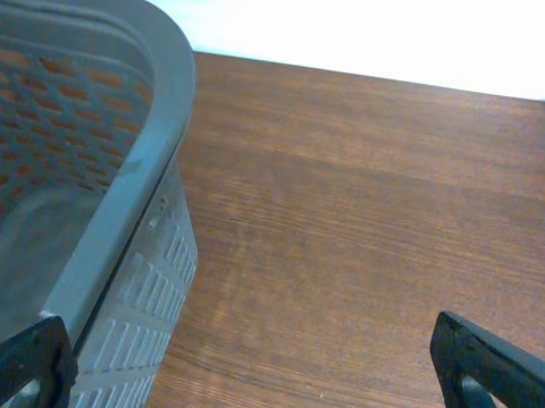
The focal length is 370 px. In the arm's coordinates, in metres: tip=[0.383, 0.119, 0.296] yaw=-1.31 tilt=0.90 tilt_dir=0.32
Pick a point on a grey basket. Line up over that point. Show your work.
Grey basket: at (41, 86)
Where the gripper would land: (273, 368)
Offset right in the image ≈ -0.162 m
Offset up in the image ≈ 0.182 m
Image right, in the arm's axes = (cos(yaw), sin(yaw)) = (cos(-1.31), sin(-1.31)) = (0.258, -0.966)
Image up, in the arm's axes = (-sin(yaw), cos(yaw)) = (0.966, 0.258)
Move = offset right · image right + offset up · image up = -0.162 · (0.258, -0.966) + 0.182 · (0.966, 0.258) = (0.134, 0.203) m
Goal = tip + move = (0.383, 0.119) + (0.134, 0.203) = (0.517, 0.322) m
Distance to move = √(0.134² + 0.203²) = 0.243 m
Lined up to begin with (within 0.02 m)? 0.243 ≥ 0.02, so no
